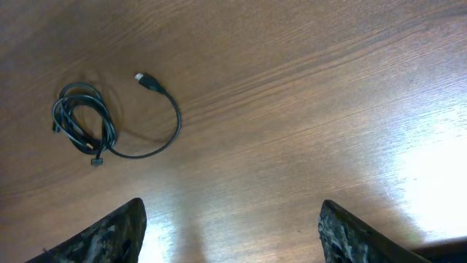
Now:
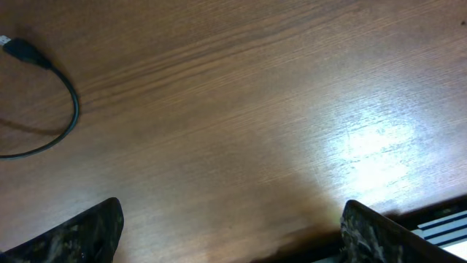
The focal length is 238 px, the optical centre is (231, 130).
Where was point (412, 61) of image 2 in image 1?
out of view
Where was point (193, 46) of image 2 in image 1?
[269, 72]
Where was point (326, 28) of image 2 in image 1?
[392, 49]
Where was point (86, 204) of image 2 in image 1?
[180, 198]
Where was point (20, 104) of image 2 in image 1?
[143, 119]
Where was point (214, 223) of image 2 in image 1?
[284, 225]
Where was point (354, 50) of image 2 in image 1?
[424, 66]
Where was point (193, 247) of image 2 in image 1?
[264, 246]
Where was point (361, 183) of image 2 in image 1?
[439, 199]
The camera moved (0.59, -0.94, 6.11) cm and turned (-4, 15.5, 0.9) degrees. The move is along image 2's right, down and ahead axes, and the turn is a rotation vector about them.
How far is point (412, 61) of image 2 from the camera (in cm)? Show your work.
Same point in image 1: out of view, so can't triangulate
Depth by eye ~ 29.7 cm
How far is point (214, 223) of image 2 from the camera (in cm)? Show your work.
Same point in image 1: (284, 225)
Lens distortion: small
Without the rotation = (284, 225) rotated by (4, -15.5, -0.9) degrees = (220, 204)
Disparity in y = 204 - 223 = -19 px
Pixels from centre = 204 - 130 = 74 px
Depth = (focal length * move down - pixels from centre * move ahead) / disparity = (238 * (-0.94) - 74 * 6.11) / (-19) = (-223.72 - 452.14) / (-19) = -675.86 / (-19) = 35.6 cm
